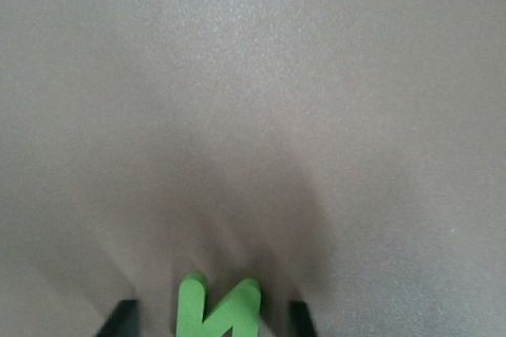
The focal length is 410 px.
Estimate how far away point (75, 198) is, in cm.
15.2
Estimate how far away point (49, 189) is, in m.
0.15
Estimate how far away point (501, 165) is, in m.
0.14
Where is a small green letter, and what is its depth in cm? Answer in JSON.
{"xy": [238, 311], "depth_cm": 14.7}
